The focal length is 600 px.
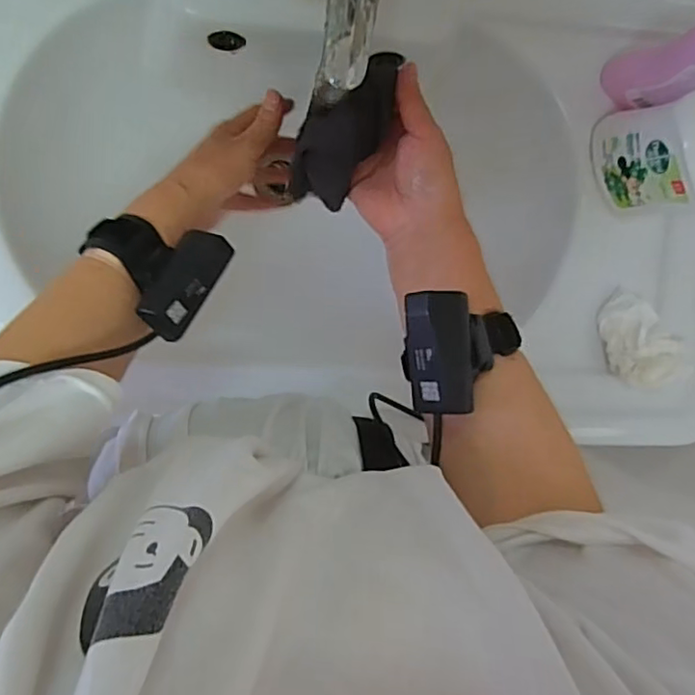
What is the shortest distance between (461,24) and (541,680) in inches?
19.06

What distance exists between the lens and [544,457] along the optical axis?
0.357m

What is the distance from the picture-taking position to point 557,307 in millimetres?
620

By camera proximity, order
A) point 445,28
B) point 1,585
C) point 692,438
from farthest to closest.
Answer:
point 692,438 → point 445,28 → point 1,585

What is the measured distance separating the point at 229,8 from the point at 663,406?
524 millimetres

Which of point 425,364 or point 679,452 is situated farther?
point 679,452

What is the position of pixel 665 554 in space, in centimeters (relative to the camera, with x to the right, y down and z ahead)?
(14.9, 9.7, 31.5)

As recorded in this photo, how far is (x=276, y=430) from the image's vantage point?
390 millimetres

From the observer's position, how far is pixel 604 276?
0.595m

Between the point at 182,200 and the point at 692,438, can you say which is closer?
the point at 182,200

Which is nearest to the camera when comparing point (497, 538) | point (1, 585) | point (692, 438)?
point (1, 585)

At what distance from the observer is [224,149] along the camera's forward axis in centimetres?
40.8

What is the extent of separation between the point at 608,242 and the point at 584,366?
0.122 metres

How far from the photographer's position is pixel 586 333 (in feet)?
2.004

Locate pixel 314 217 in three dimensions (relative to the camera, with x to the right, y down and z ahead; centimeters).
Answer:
(-2.9, -11.0, 48.9)

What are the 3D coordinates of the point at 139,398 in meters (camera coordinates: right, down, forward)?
(-0.157, 0.037, 0.433)

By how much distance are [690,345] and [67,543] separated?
1.819 feet

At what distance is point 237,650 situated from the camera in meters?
0.204

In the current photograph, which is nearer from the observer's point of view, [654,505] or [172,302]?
[172,302]

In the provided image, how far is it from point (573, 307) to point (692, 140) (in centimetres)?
20.1

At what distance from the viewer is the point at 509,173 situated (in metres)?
0.557

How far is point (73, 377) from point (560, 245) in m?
0.445

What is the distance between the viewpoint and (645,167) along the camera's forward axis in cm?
48.8
